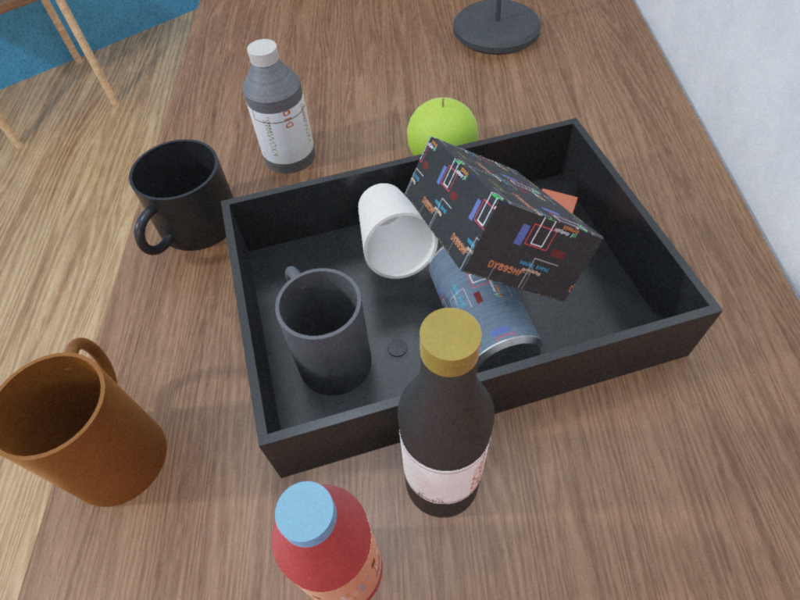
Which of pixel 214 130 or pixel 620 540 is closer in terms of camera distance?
pixel 620 540

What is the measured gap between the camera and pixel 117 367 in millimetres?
536

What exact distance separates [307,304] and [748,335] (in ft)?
1.345

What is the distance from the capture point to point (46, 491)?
53.24 inches

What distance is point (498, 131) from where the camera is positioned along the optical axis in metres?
0.707

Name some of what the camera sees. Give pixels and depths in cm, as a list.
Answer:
- cup [396, 236]: 57.9 cm

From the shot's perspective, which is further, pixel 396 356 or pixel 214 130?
pixel 214 130

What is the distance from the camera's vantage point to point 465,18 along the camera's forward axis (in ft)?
2.715

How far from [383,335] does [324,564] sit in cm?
26.1

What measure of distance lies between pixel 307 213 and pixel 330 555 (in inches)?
14.55

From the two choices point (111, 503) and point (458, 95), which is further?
point (458, 95)

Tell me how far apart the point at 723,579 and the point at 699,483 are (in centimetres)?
6.9

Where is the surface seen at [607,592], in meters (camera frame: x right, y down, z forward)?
(0.151, 0.214, 0.411)

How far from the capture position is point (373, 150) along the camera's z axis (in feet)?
2.288

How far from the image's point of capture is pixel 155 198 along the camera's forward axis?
21.80 inches

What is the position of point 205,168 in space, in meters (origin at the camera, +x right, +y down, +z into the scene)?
(-0.219, -0.148, 0.631)

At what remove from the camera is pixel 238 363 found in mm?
533

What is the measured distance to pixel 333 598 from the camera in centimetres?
35.2
